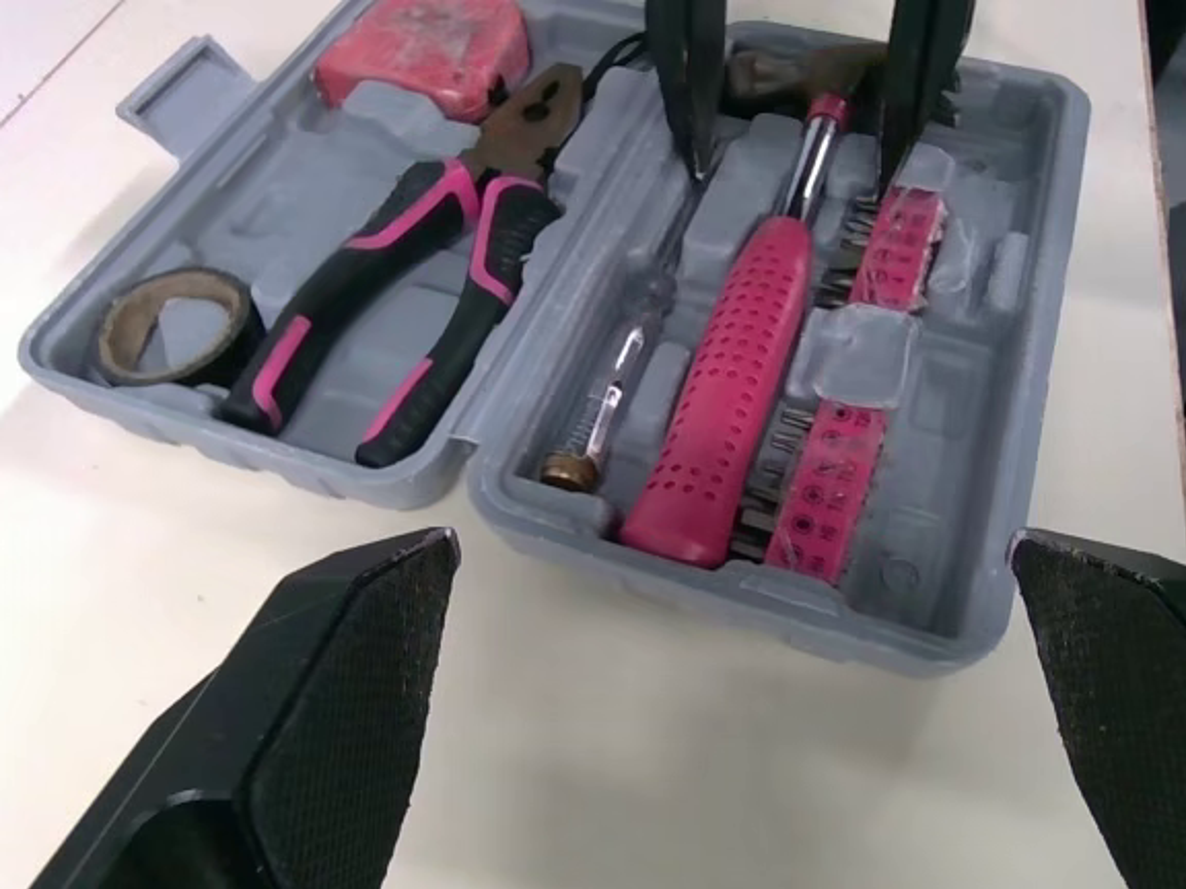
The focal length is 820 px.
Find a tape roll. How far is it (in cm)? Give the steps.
Location: (130, 324)
Endpoints: (99, 327), (262, 327)
Size in the image = 262 − 99 = 163 px
Actual size ≈ 4.4 cm
Distance from the camera = focal length × actual size / size in the image = 820 × 4.4 / 163 = 22.1 cm
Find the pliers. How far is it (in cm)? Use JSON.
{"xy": [486, 190], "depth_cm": 23.1}
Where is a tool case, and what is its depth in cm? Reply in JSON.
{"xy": [281, 173], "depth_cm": 25.3}
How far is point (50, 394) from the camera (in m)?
0.224
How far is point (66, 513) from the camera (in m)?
0.205
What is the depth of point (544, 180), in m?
0.240
